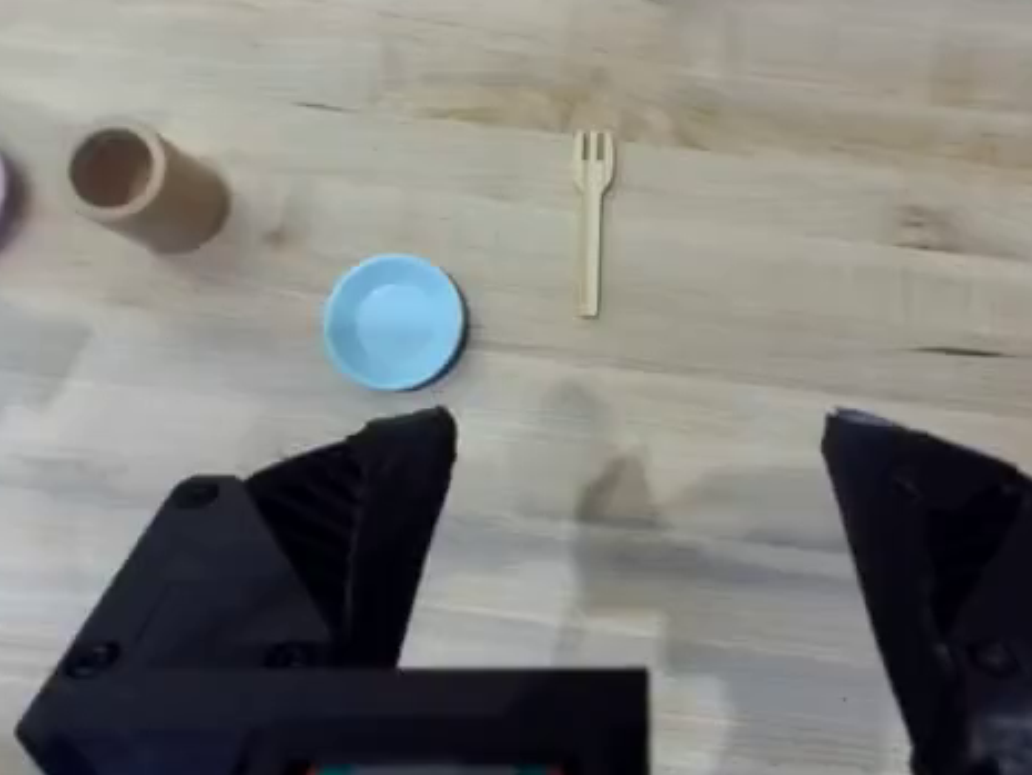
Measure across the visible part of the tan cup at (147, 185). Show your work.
True size ≈ 5.3 cm
Edges: (124, 233), (168, 144)
Size in pixels = √((168 - 124)² + (233 - 144)²) = 99 px
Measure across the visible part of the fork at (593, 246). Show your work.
True size ≈ 11.2 cm
Edges: (593, 132), (593, 316)
Size in pixels = 316 - 132 = 184 px
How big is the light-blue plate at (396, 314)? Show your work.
True size ≈ 7.9 cm
Edges: (325, 323), (464, 323)
Size in pixels = 464 - 325 = 139 px
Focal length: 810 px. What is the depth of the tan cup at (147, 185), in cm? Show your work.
Distance from the camera = focal length · true size / size in pixels = 810 · 5.3 / 99 = 43.4 cm
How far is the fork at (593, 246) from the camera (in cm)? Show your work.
Distance from the camera = focal length · true size / size in pixels = 810 · 11.2 / 184 = 49.3 cm
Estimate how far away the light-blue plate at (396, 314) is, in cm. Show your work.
Distance from the camera = focal length · true size / size in pixels = 810 · 7.9 / 139 = 46.0 cm
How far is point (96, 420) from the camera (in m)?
0.46
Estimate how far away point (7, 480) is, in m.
0.46
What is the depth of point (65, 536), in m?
0.46
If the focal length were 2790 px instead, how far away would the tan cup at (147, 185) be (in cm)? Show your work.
Distance from the camera = focal length · true size / size in pixels = 2790 · 5.3 / 99 = 149.4 cm
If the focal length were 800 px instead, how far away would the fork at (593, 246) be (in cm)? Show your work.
Distance from the camera = focal length · true size / size in pixels = 800 · 11.2 / 184 = 48.7 cm
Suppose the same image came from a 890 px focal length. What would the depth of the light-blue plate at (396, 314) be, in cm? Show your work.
Distance from the camera = focal length · true size / size in pixels = 890 · 7.9 / 139 = 50.6 cm
